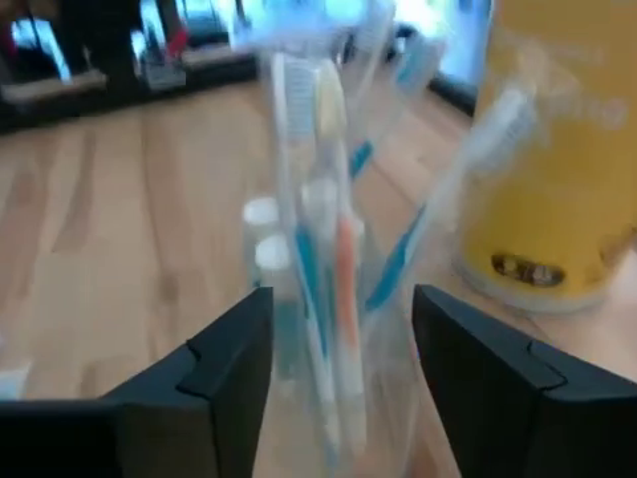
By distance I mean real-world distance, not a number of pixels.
Q1. dist pixel x=636, y=368 to pixel x=44, y=298?
A1. About 15.3 inches.

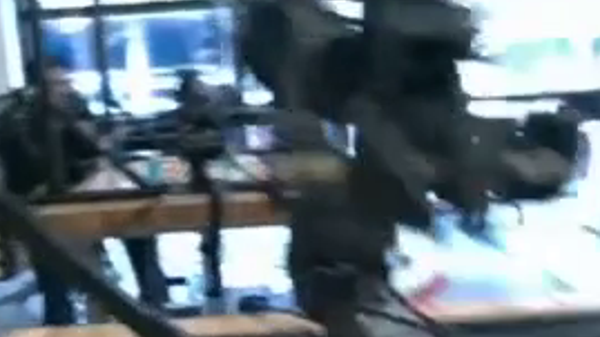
Q2. dist pixel x=413, y=52 to pixel x=456, y=311?
A2. About 14.3 inches.

